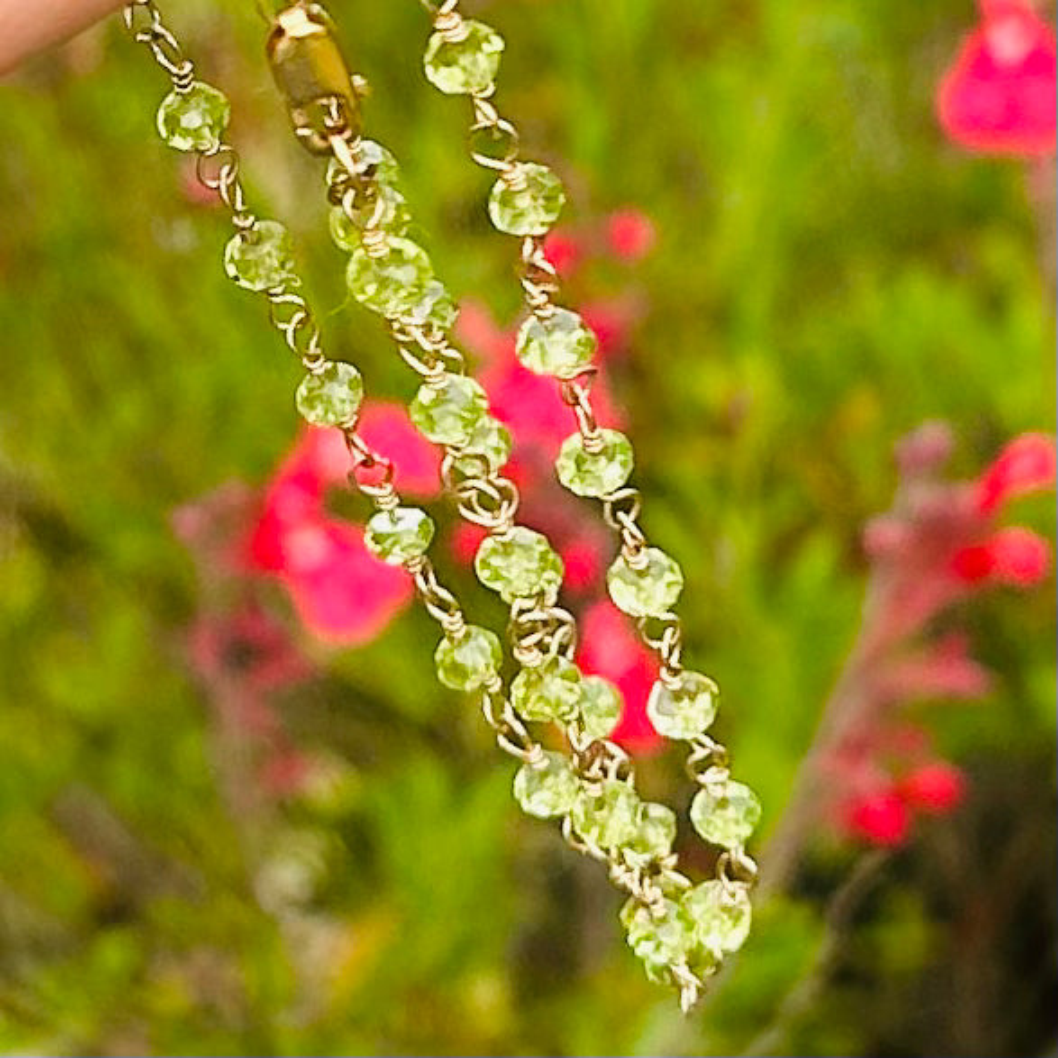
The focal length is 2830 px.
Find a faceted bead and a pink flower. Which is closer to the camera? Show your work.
Faceted bead: pixel (519, 565), depth ~ 13.1 cm
Pink flower: pixel (620, 671), depth ~ 18.1 cm
Depths: 13.1 < 18.1
Closer: faceted bead
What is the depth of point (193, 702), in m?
0.209
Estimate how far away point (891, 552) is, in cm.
17.9
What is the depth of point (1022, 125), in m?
0.195
